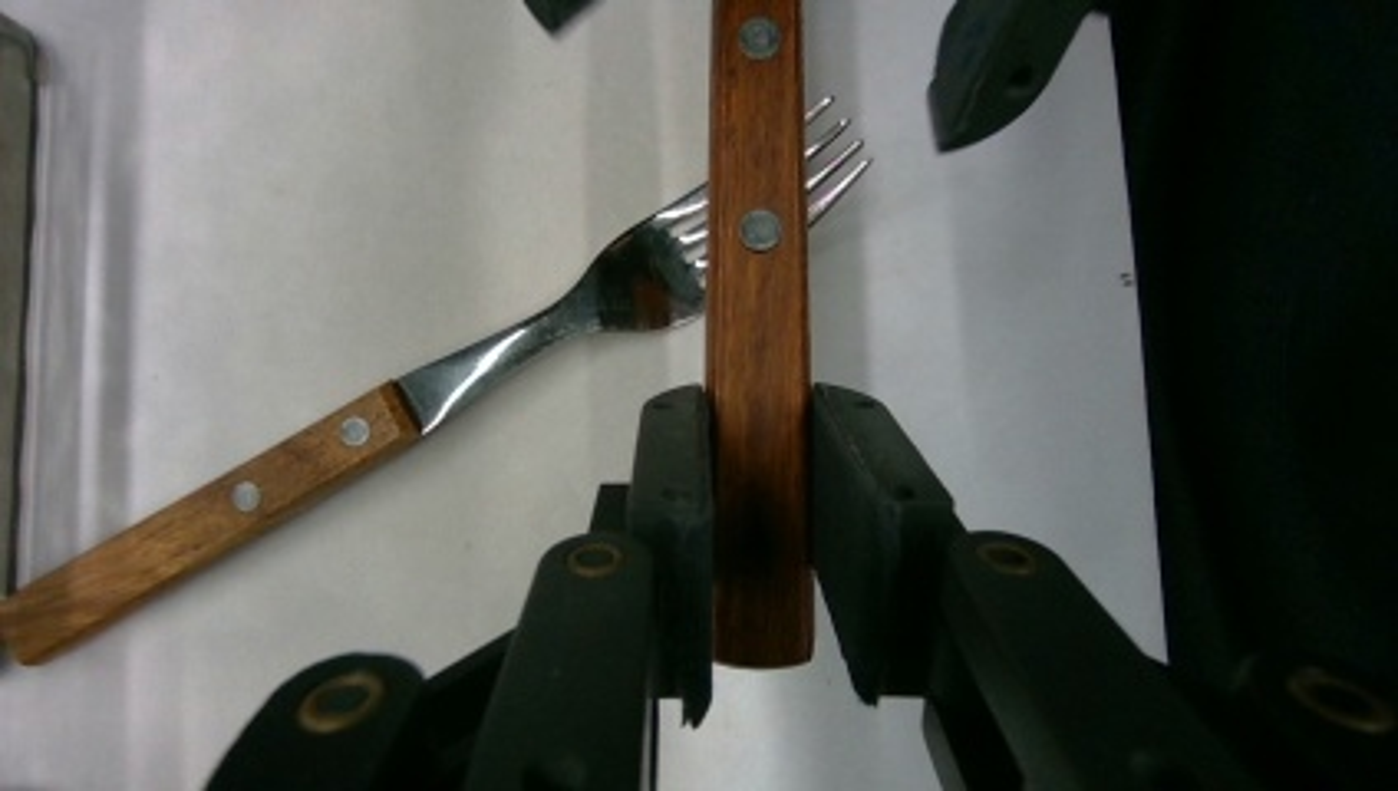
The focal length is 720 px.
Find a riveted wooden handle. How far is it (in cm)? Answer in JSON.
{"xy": [759, 331], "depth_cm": 8.7}
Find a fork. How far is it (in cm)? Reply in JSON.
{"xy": [545, 321], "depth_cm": 14.9}
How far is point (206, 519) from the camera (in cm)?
14.6
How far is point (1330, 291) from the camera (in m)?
0.175
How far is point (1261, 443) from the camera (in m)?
0.182
